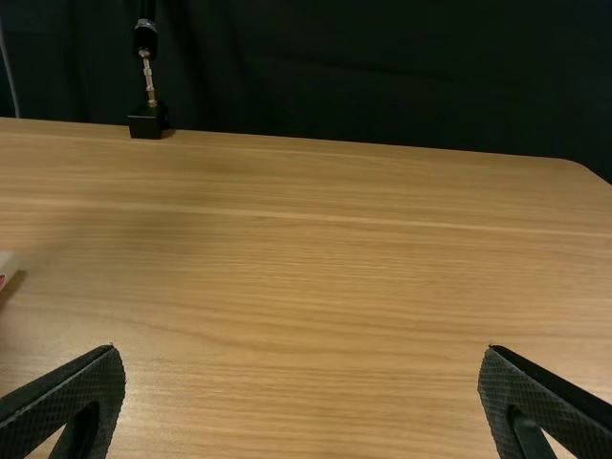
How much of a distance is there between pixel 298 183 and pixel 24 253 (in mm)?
302

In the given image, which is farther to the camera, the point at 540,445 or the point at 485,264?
the point at 485,264

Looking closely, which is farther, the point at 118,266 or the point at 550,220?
the point at 550,220

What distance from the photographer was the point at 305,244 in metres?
0.378

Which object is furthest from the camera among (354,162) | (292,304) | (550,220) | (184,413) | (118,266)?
(354,162)

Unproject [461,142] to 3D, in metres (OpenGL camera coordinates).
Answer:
(0.300, 0.166, -0.685)

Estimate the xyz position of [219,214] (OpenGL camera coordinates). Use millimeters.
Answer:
(-89, 18, -410)

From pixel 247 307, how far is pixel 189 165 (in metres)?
0.270

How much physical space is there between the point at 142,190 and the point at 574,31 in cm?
68.9

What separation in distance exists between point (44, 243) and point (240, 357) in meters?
0.232

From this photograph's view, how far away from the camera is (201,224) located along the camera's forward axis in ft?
1.291

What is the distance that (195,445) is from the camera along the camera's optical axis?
0.214 meters

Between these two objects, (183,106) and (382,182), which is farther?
(183,106)

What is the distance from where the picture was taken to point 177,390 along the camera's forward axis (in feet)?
0.788

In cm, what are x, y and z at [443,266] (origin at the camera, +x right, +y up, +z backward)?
(14.1, -3.5, -36.6)

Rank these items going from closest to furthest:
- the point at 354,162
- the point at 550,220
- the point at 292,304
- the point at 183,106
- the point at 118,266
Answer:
1. the point at 292,304
2. the point at 118,266
3. the point at 550,220
4. the point at 354,162
5. the point at 183,106

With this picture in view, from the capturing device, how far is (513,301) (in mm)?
332

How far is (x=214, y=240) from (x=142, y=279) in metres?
0.080

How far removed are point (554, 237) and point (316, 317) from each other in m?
0.314

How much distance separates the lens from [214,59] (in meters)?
0.648

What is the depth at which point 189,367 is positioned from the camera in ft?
0.836

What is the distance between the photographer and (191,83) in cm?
67.3

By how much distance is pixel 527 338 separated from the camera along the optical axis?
300mm
